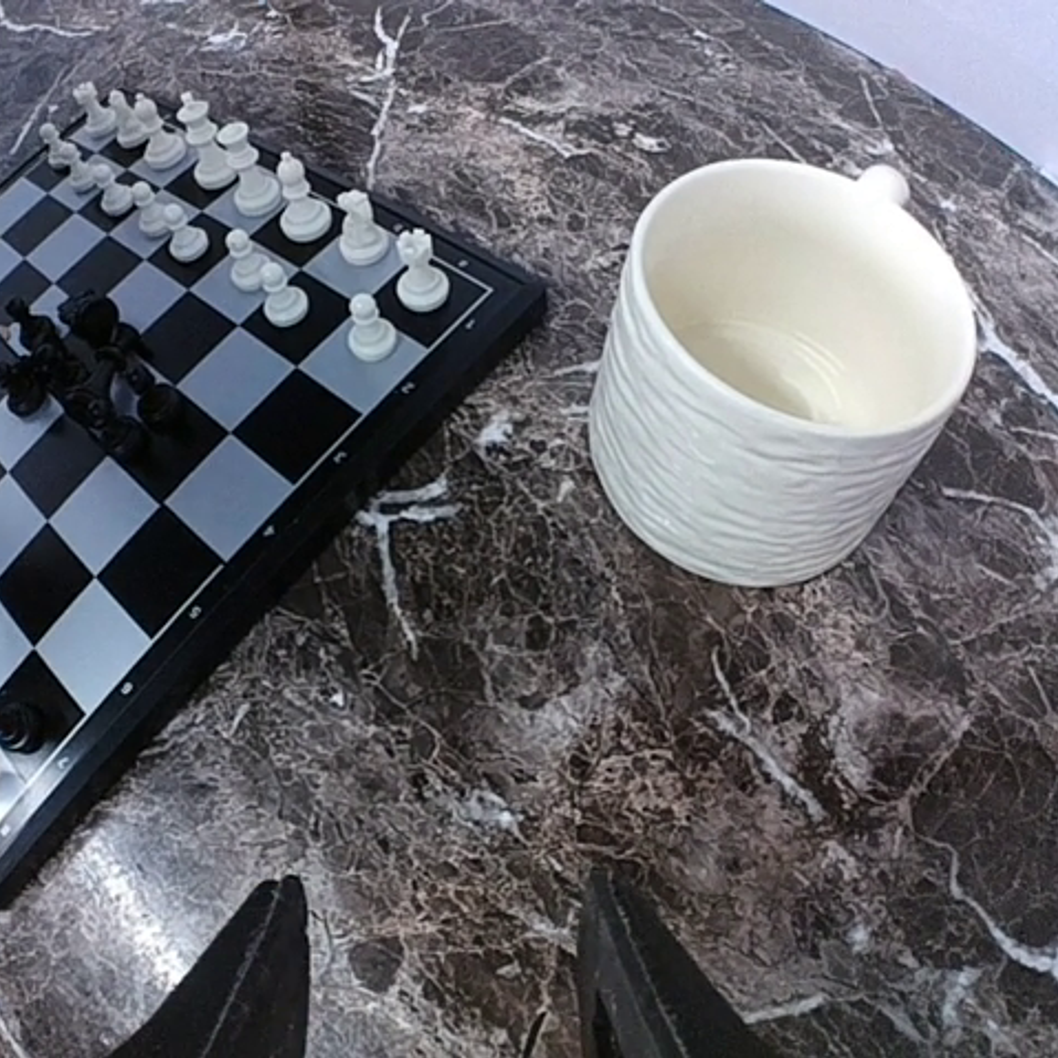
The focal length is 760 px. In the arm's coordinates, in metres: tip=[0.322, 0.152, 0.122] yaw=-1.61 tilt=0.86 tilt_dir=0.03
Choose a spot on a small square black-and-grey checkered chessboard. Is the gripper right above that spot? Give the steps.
Small square black-and-grey checkered chessboard: pixel (67, 579)
Going straight down, the gripper lands at: (479, 878)
Gap right in the image ≈ -0.131 m
Gap up in the image ≈ 0.087 m
Image right, in the arm's axes = (cos(yaw), sin(yaw)) = (cos(-1.61), sin(-1.61)) = (-0.039, -0.999)
Image up, in the arm's axes = (-sin(yaw), cos(yaw)) = (0.999, -0.039)
Move = gap right × image right + gap up × image up = -0.131 × (-0.039, -0.999) + 0.087 × (0.999, -0.039) = (0.092, 0.127) m
New position = tip + move = (0.322, 0.152) + (0.092, 0.127) = (0.414, 0.279) m
Distance to move = √(0.092² + 0.127²) = 0.157 m
Lined up (within 0.02 m)? 0.157 ≥ 0.02, so no
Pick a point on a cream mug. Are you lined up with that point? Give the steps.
Cream mug: pixel (787, 363)
Going straight down, the gripper lands at: (479, 878)
Gap right in the image ≈ 0.104 m
Gap up in the image ≈ 0.147 m
Image right, in the arm's axes = (cos(yaw), sin(yaw)) = (cos(-1.61), sin(-1.61)) = (-0.039, -0.999)
Image up, in the arm's axes = (-sin(yaw), cos(yaw)) = (0.999, -0.039)
Move = gap right × image right + gap up × image up = 0.104 × (-0.039, -0.999) + 0.147 × (0.999, -0.039) = (0.143, -0.110) m
New position = tip + move = (0.322, 0.152) + (0.143, -0.110) = (0.465, 0.042) m
Distance to move = √(0.143² + (-0.110)²) = 0.180 m
Lined up (within 0.02 m)? 0.180 ≥ 0.02, so no
